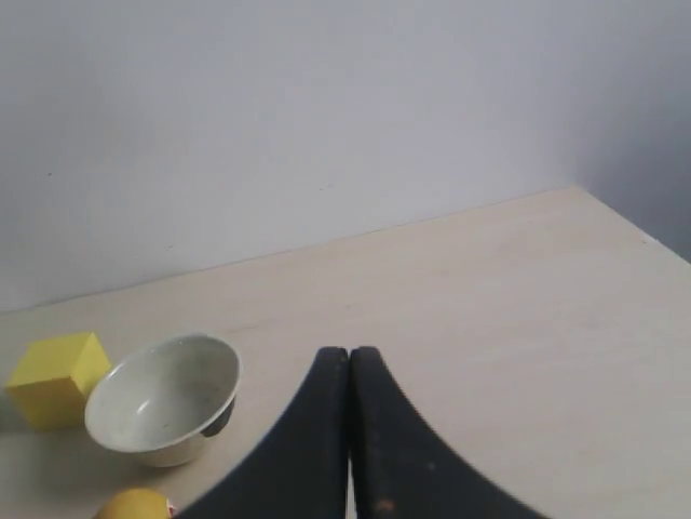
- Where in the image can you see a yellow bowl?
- I don't see any yellow bowl in this image.
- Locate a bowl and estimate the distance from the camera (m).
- [163, 399], 0.48m
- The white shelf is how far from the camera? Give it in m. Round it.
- This image doesn't seem to have a white shelf in it.
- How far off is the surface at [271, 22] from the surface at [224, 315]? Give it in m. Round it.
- About 0.32m
